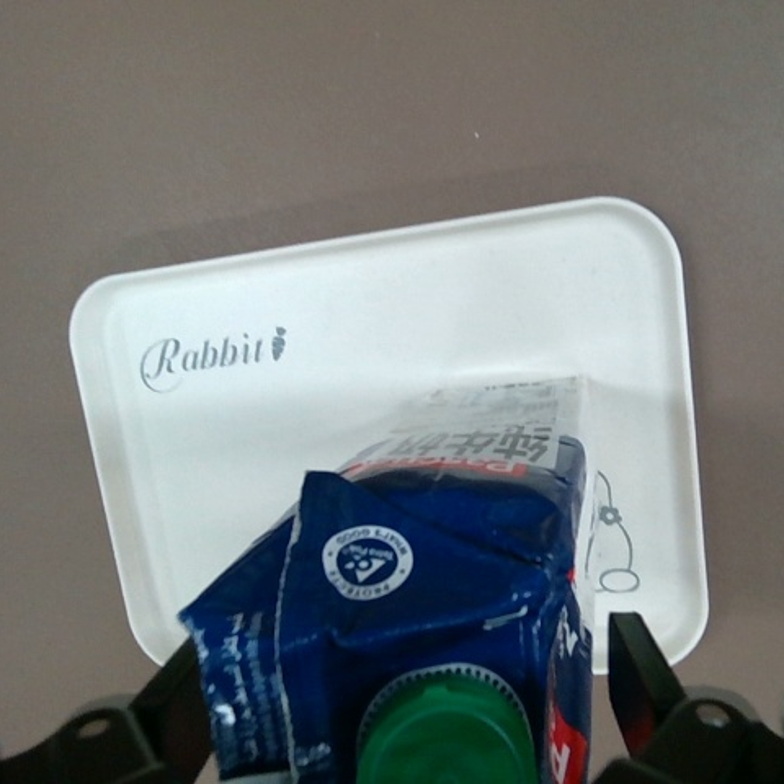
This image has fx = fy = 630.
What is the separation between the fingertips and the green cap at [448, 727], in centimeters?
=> The green cap at [448, 727] lies roughly 6.6 cm from the fingertips.
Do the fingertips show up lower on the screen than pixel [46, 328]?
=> Yes.
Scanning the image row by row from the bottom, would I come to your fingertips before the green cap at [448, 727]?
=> No.
